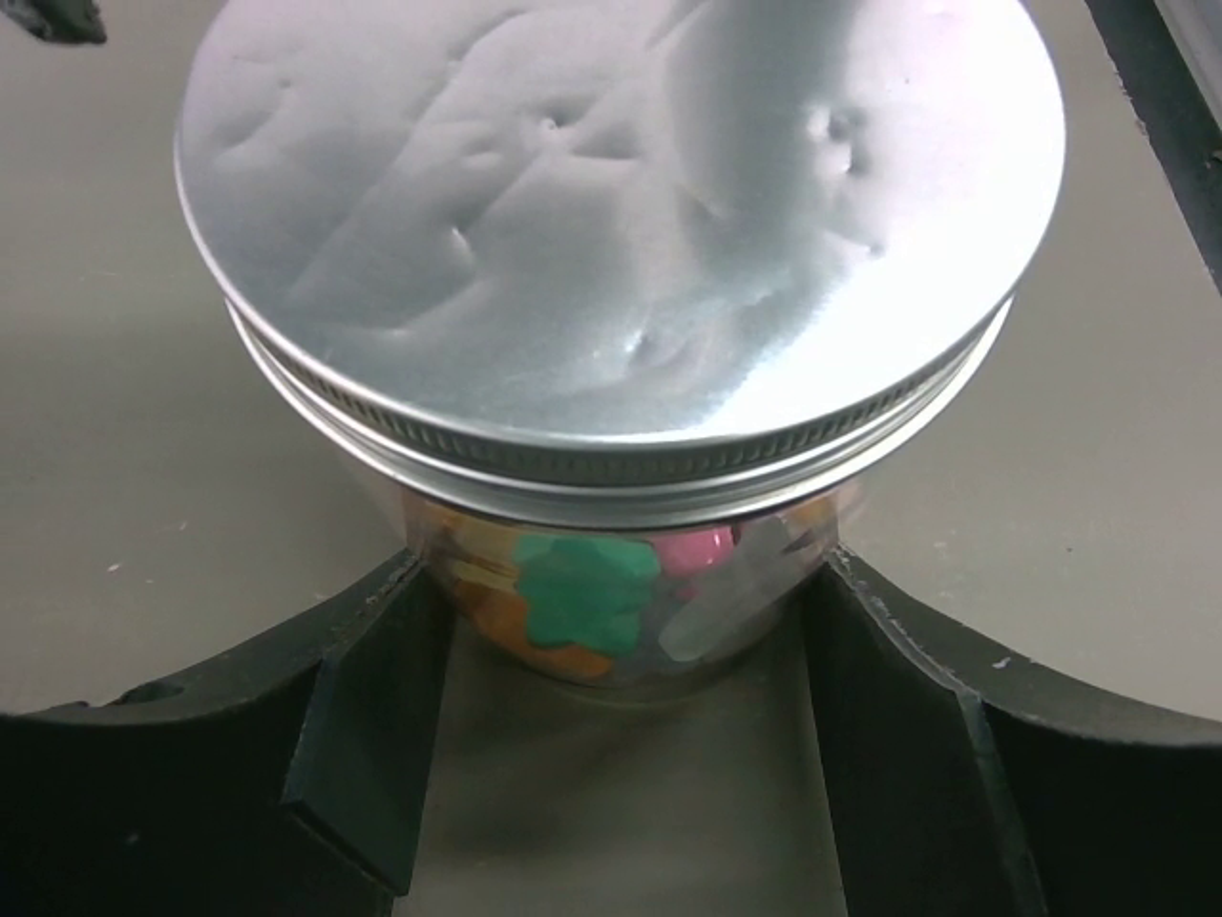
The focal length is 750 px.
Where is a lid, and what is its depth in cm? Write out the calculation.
Location: (613, 262)
Edges: (210, 263), (1026, 263)
Apparent span = 1026 − 210 = 816 px
Actual span ≈ 6.7 cm
Distance from the camera = focal length × actual span ÷ apparent span = 750 × 6.7 ÷ 816 = 6.2 cm
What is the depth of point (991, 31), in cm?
7.2
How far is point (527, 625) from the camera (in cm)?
9.9
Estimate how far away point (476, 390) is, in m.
0.055
